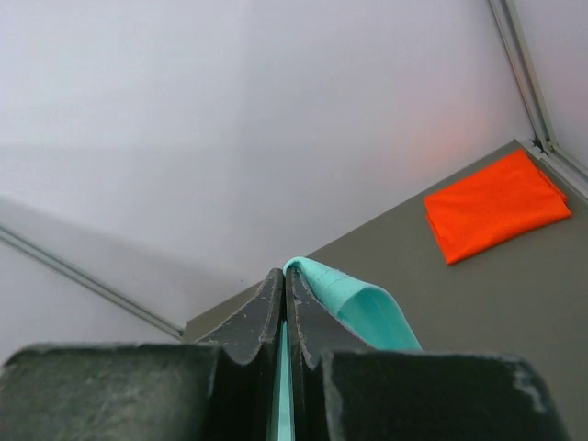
Query: what is distance of the orange t-shirt to the camera
Roughly is fine. Answer in a sentence.
Result: The orange t-shirt has a depth from the camera of 71 centimeters.
